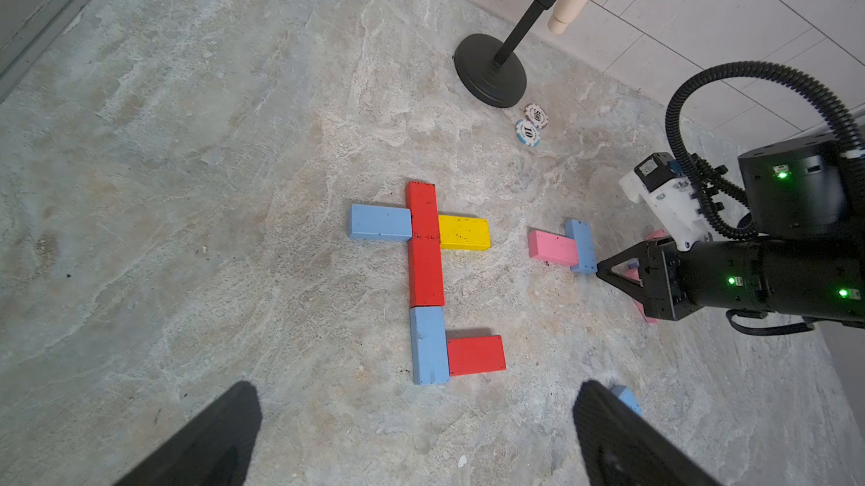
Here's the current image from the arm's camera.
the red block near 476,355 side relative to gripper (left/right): right
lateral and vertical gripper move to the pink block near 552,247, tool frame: right by 15.6 centimeters, down by 13.0 centimeters
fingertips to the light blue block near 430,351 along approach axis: 14.2 centimeters
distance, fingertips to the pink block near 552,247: 32.9 centimeters
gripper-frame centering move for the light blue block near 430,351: right by 1.0 centimeters, down by 15.2 centimeters
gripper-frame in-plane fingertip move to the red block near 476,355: right by 5.4 centimeters, down by 16.7 centimeters
